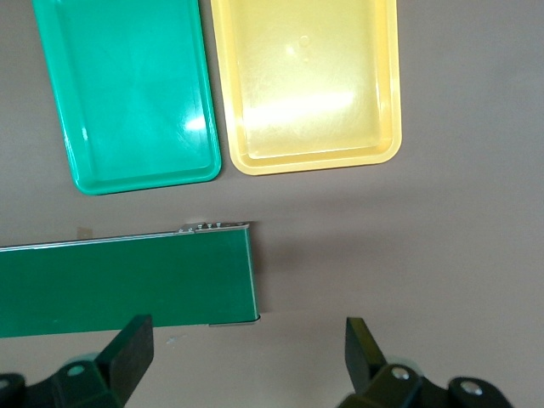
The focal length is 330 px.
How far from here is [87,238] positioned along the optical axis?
587 mm

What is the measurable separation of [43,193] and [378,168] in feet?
1.903

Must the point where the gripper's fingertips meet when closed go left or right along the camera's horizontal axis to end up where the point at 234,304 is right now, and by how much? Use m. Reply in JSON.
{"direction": "left", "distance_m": 0.052}

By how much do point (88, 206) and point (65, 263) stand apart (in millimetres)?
107

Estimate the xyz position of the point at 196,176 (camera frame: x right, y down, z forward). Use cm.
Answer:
(-12.5, -4.7, 53.2)

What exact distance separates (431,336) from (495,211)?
0.243 metres

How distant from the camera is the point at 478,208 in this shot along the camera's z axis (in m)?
0.535

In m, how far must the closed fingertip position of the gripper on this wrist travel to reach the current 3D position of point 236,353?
0.497

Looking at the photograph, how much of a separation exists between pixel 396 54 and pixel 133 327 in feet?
1.626

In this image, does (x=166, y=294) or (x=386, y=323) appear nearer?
(x=166, y=294)

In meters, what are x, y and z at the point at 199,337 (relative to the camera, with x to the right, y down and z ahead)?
(-0.139, 0.244, 0.607)

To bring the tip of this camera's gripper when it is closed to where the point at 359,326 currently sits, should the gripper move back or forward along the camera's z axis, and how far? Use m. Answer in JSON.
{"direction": "back", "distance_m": 0.030}

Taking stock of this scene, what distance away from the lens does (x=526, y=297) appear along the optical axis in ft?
1.827

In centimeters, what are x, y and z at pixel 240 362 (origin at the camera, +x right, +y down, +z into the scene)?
(-6.2, 29.3, 61.1)

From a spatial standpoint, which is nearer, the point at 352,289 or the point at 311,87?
the point at 311,87

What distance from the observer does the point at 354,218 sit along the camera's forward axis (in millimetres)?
551

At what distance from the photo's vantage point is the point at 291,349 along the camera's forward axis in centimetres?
60.0

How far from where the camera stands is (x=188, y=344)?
0.611 meters

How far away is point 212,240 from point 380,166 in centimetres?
29.2

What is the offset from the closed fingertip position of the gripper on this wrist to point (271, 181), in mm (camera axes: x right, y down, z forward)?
(6, -100, 384)

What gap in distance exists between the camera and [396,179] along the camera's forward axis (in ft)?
1.754

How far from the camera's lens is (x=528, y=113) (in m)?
0.505

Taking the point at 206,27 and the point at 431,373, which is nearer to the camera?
the point at 206,27

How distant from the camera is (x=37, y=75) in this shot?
1.776 feet

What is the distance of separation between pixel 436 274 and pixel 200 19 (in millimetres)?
566
